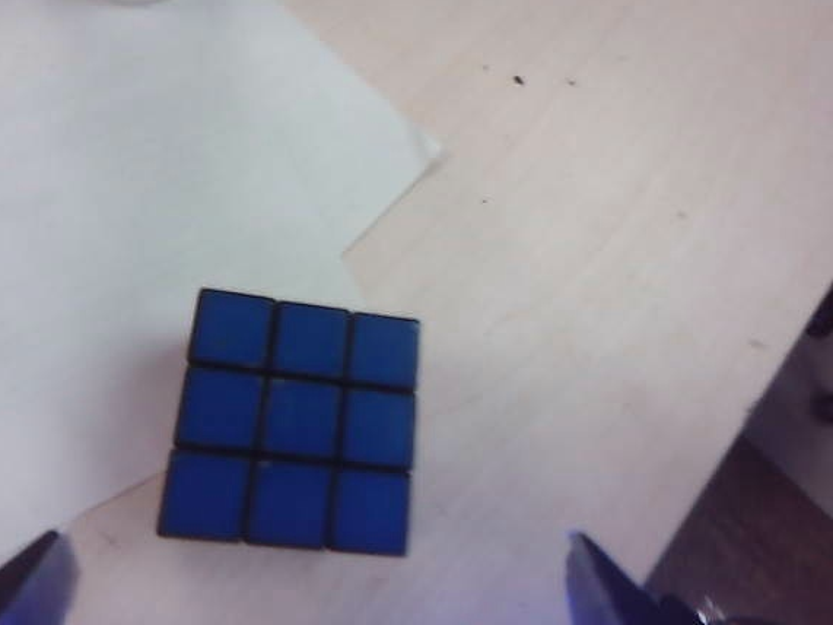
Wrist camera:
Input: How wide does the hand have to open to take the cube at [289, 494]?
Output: Roughly 0.017 m
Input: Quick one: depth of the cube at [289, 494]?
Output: Roughly 0.150 m
